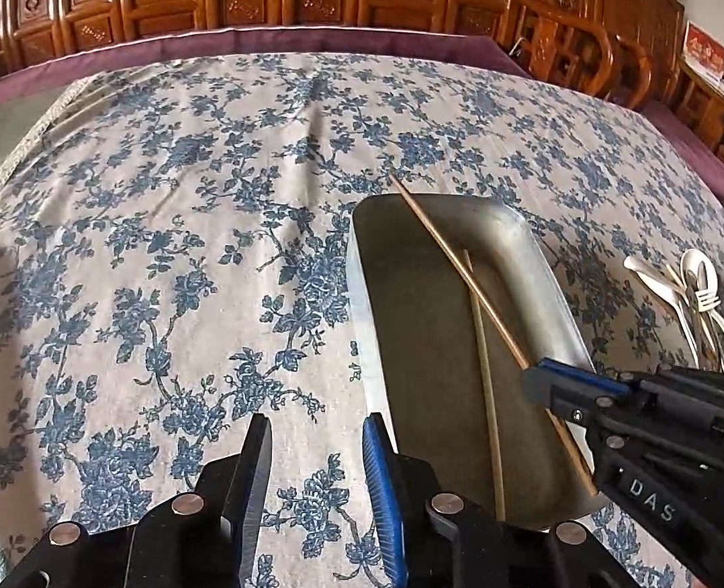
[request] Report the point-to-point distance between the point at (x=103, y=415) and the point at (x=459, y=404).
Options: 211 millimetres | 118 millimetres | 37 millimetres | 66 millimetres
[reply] 211 millimetres
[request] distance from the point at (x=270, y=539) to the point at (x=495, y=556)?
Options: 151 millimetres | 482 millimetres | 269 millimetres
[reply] 151 millimetres
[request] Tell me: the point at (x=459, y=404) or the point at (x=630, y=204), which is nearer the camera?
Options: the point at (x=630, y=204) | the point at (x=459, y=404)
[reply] the point at (x=459, y=404)
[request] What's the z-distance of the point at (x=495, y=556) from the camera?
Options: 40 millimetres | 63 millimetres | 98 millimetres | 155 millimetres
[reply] 63 millimetres
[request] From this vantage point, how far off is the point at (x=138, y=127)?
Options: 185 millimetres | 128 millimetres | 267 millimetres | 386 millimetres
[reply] 386 millimetres
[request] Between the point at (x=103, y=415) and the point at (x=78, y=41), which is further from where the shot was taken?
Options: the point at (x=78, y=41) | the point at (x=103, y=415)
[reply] the point at (x=78, y=41)
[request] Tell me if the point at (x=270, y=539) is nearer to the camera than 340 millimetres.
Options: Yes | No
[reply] Yes
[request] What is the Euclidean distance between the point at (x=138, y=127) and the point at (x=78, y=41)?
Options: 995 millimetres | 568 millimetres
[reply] 995 millimetres
